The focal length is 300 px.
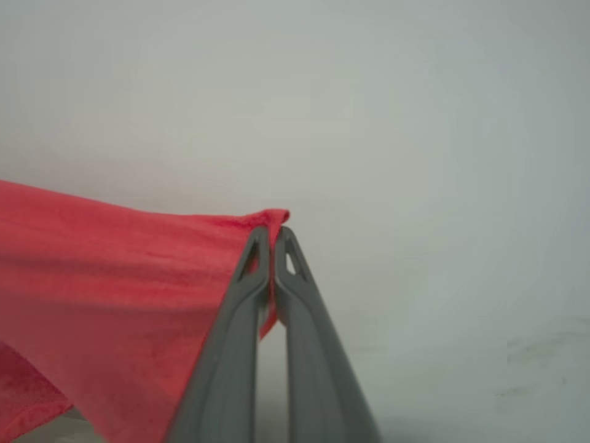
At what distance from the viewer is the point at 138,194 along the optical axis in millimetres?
270

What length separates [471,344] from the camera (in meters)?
0.386

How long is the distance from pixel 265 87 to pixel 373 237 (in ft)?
0.570

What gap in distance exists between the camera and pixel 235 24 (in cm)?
20.9

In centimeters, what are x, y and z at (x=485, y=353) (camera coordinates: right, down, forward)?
(24.3, 16.8, 39.6)

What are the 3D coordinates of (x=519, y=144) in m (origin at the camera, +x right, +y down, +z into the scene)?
(0.208, -0.072, 0.290)

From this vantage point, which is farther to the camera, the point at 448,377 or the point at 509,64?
the point at 448,377

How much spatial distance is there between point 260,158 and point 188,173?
0.066m

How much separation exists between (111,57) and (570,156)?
430mm

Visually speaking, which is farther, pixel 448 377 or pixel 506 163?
pixel 448 377

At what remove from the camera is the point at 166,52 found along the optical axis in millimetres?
215

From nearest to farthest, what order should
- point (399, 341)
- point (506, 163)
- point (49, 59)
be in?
point (49, 59) → point (506, 163) → point (399, 341)

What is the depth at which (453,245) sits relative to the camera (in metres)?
0.313

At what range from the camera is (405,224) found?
11.76 inches

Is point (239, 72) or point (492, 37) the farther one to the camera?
point (492, 37)

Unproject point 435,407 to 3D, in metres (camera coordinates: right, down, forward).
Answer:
(0.208, 0.277, 0.457)

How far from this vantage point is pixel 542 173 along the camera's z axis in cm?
29.4

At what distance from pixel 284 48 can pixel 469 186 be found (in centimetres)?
20.1

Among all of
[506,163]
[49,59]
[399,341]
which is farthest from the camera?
[399,341]

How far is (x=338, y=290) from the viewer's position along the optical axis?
1.103ft

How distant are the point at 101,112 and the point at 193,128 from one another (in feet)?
0.254

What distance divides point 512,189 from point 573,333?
0.807ft

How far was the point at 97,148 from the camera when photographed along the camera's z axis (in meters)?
0.247
